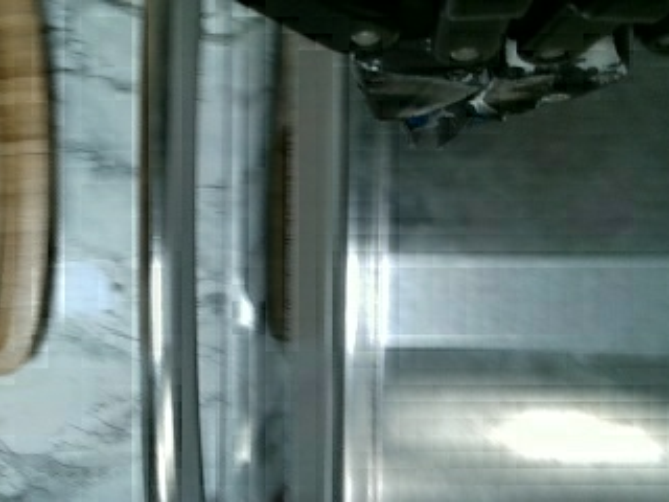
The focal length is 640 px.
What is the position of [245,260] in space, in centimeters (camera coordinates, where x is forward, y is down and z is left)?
(36.5, 0.5, 5.0)

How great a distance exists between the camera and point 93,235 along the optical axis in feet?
1.293

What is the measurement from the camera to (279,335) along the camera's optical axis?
0.372 meters

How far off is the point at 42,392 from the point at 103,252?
94 mm

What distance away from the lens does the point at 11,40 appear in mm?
365

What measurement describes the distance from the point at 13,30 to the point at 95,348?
0.634 feet

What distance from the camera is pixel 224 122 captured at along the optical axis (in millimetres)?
375

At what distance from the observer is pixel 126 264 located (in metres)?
0.399

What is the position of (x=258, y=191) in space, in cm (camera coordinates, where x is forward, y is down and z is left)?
(36.3, -3.4, 4.3)

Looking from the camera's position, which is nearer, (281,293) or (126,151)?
(281,293)

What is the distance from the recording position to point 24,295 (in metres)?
0.370

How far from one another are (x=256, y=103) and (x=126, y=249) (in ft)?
0.402

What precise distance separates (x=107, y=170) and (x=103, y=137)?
0.021m

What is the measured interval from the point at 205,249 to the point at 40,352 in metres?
0.123

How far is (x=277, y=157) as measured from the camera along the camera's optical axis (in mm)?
363

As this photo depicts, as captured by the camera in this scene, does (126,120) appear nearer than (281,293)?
No

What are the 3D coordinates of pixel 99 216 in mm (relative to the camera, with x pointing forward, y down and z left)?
(394, -21, 145)

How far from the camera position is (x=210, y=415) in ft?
1.216

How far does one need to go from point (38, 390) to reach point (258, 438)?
0.461 ft

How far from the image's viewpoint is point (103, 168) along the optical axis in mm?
393
